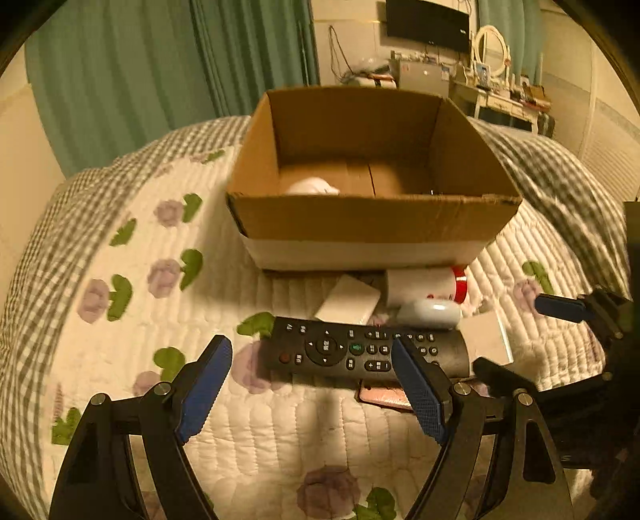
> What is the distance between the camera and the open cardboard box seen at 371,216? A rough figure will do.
149mm
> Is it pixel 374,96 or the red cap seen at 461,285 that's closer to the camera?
the red cap seen at 461,285
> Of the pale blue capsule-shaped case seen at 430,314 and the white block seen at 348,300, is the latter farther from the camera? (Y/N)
Y
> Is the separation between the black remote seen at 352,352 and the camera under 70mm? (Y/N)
N
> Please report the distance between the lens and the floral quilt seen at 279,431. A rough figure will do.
140mm
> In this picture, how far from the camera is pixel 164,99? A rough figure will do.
995mm
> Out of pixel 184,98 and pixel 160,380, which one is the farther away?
pixel 184,98
